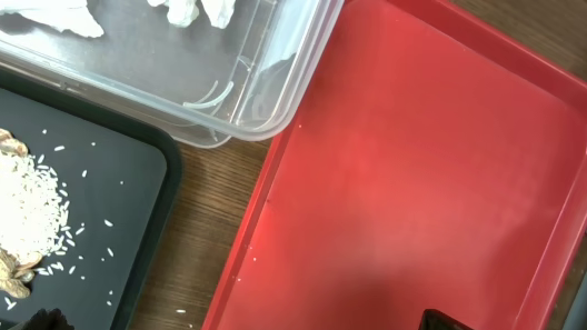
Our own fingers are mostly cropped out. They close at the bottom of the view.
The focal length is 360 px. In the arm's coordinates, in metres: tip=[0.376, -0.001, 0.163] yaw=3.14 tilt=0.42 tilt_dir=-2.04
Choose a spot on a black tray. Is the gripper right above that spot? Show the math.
Black tray: pixel (135, 156)
Where the gripper would land: (197, 227)
Error right in the image ≈ -0.042 m
Error up in the image ≈ 0.052 m
Image right, in the arm's axes = (cos(yaw), sin(yaw)) = (cos(3.14), sin(3.14)) = (-1.000, 0.002)
Image up, in the arm's axes = (-sin(yaw), cos(yaw)) = (-0.002, -1.000)
Move = error right * image right + error up * image up = -0.042 * (-1.000, 0.002) + 0.052 * (-0.002, -1.000) = (0.042, -0.052) m
Target = tip + move = (0.376, -0.001) + (0.042, -0.052) = (0.418, -0.053) m
Distance to move = sqrt(0.042^2 + (-0.052)^2) = 0.067 m
Lined up (within 0.02 m)? 0.067 >= 0.02, so no
